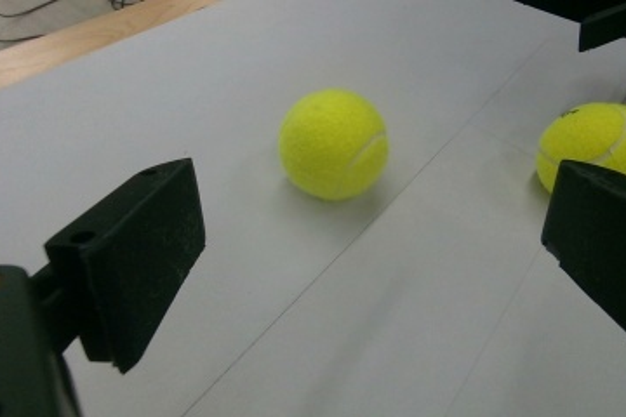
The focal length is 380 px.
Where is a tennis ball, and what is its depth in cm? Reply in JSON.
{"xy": [332, 143], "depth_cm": 20.1}
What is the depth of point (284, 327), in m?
0.193
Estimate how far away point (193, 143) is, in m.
0.269
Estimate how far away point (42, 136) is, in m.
0.263
